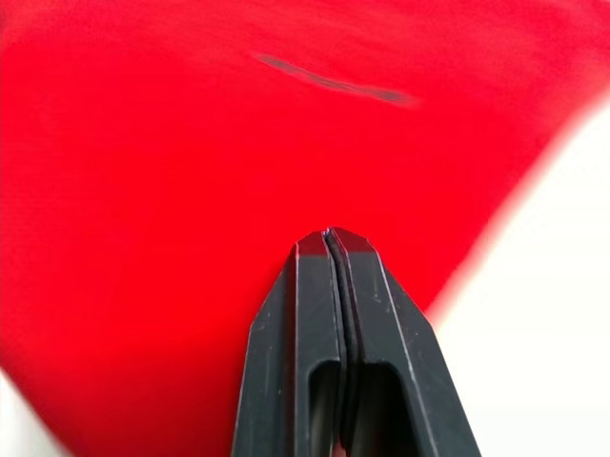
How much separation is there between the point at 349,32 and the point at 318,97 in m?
0.04

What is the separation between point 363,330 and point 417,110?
9.9 cm

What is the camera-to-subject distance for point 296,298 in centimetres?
6.4

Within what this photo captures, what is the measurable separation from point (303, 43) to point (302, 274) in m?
0.11

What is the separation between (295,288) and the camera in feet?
0.22

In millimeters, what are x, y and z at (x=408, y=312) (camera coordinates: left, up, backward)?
(-17, -15, -63)

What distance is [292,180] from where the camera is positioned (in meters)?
0.12

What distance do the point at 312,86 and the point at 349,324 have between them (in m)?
0.10

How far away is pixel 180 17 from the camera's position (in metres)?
0.15

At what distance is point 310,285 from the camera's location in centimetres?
6.7

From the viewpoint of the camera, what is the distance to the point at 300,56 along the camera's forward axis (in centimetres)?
14.4

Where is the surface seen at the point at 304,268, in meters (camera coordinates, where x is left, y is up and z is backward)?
(0.000, -0.008, -0.070)

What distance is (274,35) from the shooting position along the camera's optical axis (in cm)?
15.0

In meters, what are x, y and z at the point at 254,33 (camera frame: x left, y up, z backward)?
(0.021, 0.079, -0.150)

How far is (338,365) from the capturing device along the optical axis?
0.06 m

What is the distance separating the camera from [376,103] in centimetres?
13.4

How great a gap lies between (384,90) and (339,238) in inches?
3.12
